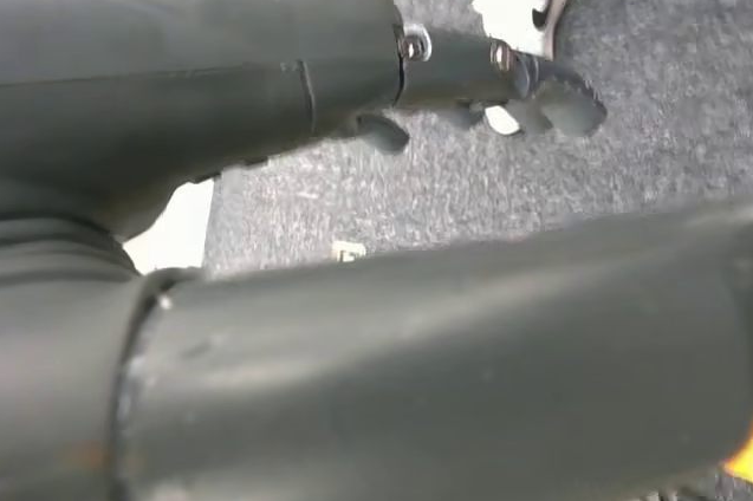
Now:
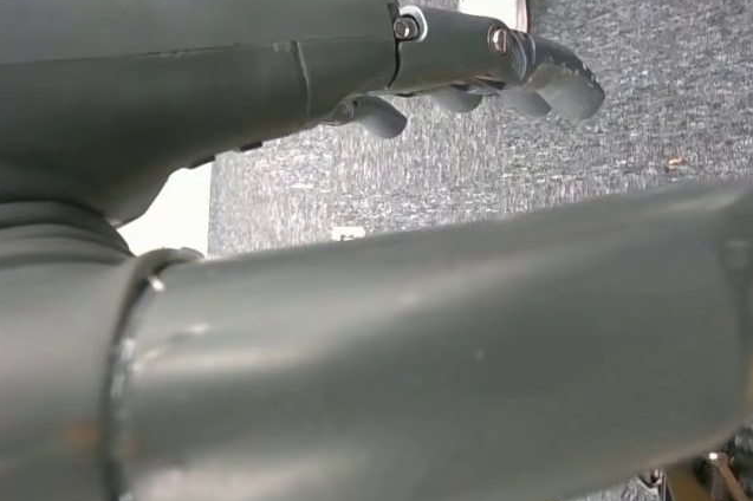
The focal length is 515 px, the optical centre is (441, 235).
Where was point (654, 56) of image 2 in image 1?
[678, 120]
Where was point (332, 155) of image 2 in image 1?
[341, 169]
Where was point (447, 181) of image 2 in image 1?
[454, 213]
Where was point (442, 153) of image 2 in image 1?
[452, 184]
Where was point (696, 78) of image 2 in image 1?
[720, 149]
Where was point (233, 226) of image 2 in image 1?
[233, 224]
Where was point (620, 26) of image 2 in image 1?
[646, 84]
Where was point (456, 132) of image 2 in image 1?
[469, 166]
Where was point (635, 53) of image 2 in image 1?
[659, 114]
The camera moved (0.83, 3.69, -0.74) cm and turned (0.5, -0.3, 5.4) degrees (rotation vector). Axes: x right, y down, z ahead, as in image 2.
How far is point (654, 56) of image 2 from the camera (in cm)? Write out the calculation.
Match in image 1: (678, 120)
Lens distortion: small
Without the rotation = (678, 120) rotated by (-0.5, 0.3, -5.4) degrees = (669, 103)
Disparity in y = 103 − 56 = 47 px
Pixels from centre = 103 − 235 = -132 px
Depth = (focal length × move down − pixels from centre × move ahead) ÷ disparity = (515 × 3.69 − (-132) × (-0.74)) ÷ 47 = (1900.35 − 97.68) ÷ 47 = 1802.67 ÷ 47 = 38.4 cm
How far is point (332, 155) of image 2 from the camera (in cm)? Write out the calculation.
Match in image 1: (341, 169)
Lens distortion: small
Without the rotation = (341, 169) rotated by (-0.5, 0.3, -5.4) degrees = (338, 183)
Disparity in y = 183 − 155 = 28 px
Pixels from centre = 183 − 235 = -52 px
Depth = (focal length × move down − pixels from centre × move ahead) ÷ disparity = (515 × 3.69 − (-52) × (-0.74)) ÷ 28 = (1900.35 − 38.48) ÷ 28 = 1861.87 ÷ 28 = 66.5 cm
